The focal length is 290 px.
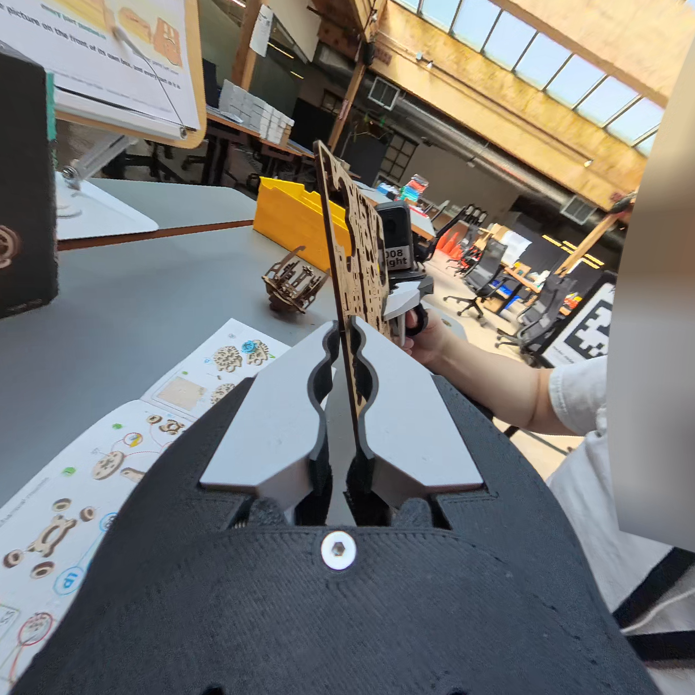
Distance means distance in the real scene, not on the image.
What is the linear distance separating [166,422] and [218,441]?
16.6 cm

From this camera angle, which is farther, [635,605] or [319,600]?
[635,605]

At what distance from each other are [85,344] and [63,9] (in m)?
0.285

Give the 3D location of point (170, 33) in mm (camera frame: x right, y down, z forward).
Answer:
(-207, -367, 340)

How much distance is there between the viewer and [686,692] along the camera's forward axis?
0.190 metres

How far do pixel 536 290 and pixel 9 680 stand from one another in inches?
182.21

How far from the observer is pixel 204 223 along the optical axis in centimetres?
53.4

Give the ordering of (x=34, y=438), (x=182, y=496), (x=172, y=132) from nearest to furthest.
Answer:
(x=182, y=496) → (x=34, y=438) → (x=172, y=132)

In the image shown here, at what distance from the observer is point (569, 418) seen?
39.9 cm

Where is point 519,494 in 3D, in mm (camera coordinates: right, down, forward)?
(37, 31, 62)

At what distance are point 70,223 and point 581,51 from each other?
4703 millimetres

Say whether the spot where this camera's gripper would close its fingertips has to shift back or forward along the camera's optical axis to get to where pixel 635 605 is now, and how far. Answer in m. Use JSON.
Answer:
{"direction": "forward", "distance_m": 0.076}

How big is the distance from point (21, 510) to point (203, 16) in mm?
6709

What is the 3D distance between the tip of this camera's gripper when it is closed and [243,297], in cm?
29.4

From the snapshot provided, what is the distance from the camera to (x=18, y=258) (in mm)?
209

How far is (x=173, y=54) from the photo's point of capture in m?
0.350

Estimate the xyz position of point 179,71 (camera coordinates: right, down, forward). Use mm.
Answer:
(-207, -341, 360)

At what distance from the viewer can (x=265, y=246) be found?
0.587 m

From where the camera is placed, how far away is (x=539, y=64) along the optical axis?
488.6 cm

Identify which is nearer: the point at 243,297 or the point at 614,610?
the point at 614,610

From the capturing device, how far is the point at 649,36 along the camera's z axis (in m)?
2.730

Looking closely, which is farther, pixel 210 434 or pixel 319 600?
pixel 210 434

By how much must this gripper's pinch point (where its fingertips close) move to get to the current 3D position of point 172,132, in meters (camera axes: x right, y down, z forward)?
(-0.208, -0.242, 0.194)

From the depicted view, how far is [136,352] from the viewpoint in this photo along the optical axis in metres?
0.255

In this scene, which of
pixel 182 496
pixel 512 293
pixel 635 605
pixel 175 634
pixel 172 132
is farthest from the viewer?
pixel 512 293

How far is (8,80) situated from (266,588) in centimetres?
27.5

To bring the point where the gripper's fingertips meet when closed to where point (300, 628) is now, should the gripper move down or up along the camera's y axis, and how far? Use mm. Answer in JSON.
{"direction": "down", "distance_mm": 55}
